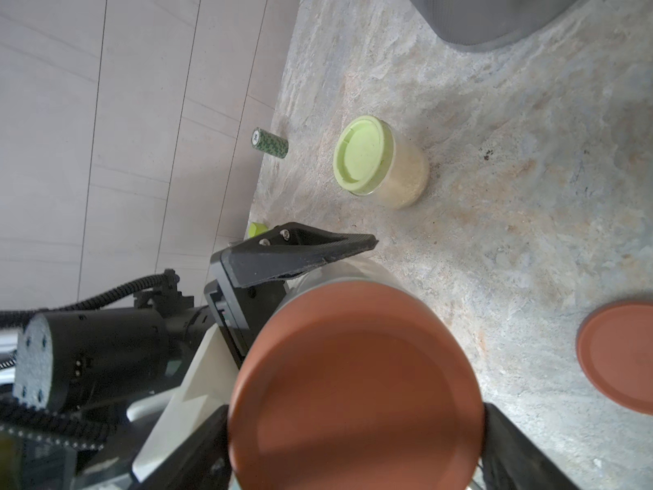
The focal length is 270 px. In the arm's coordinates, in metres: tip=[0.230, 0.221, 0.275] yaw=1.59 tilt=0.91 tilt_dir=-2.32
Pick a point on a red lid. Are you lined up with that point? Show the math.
Red lid: pixel (652, 359)
Going straight down, the gripper lands at: (352, 416)
Error right in the image: about 0.093 m
Error up in the image: about -0.007 m, ignoring height (the point only appears above the landing spot because of the viewpoint)
Image right, in the arm's axes = (cos(yaw), sin(yaw)) = (cos(1.59), sin(1.59)) = (-0.019, 1.000)
Image up, in the arm's axes = (-sin(yaw), cos(yaw)) = (-1.000, -0.019)
Move = error right * image right + error up * image up = 0.093 * (-0.019, 1.000) + (-0.007) * (-1.000, -0.019) = (0.005, 0.093) m
New position = tip + move = (0.230, 0.221) + (0.005, 0.093) = (0.235, 0.314) m
Distance to move = sqrt(0.005^2 + 0.093^2) = 0.093 m
Lined up (within 0.02 m)? 0.093 >= 0.02, so no
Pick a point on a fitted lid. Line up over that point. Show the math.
Fitted lid: pixel (364, 147)
Going straight down, the gripper lands at: (352, 416)
Error right in the image: about -0.125 m, ignoring height (the point only appears right of the landing spot because of the viewpoint)
Error up in the image: about 0.196 m
Image right, in the arm's axes = (cos(yaw), sin(yaw)) = (cos(1.59), sin(1.59)) = (-0.019, 1.000)
Image up, in the arm's axes = (-sin(yaw), cos(yaw)) = (-1.000, -0.019)
Move = error right * image right + error up * image up = -0.125 * (-0.019, 1.000) + 0.196 * (-1.000, -0.019) = (-0.194, -0.129) m
New position = tip + move = (0.230, 0.221) + (-0.194, -0.129) = (0.036, 0.092) m
Distance to move = sqrt((-0.194)^2 + (-0.129)^2) = 0.233 m
Lined up to begin with (within 0.02 m)? 0.233 >= 0.02, so no
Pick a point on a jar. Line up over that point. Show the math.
Jar: pixel (380, 165)
Going straight down, the gripper lands at: (352, 416)
Error right in the image: about -0.104 m, ignoring height (the point only appears right of the landing spot because of the viewpoint)
Error up in the image: about 0.169 m
Image right, in the arm's axes = (cos(yaw), sin(yaw)) = (cos(1.59), sin(1.59)) = (-0.019, 1.000)
Image up, in the arm's axes = (-sin(yaw), cos(yaw)) = (-1.000, -0.019)
Move = error right * image right + error up * image up = -0.104 * (-0.019, 1.000) + 0.169 * (-1.000, -0.019) = (-0.167, -0.107) m
New position = tip + move = (0.230, 0.221) + (-0.167, -0.107) = (0.063, 0.114) m
Distance to move = sqrt((-0.167)^2 + (-0.107)^2) = 0.198 m
Lined up to begin with (within 0.02 m)? 0.198 >= 0.02, so no
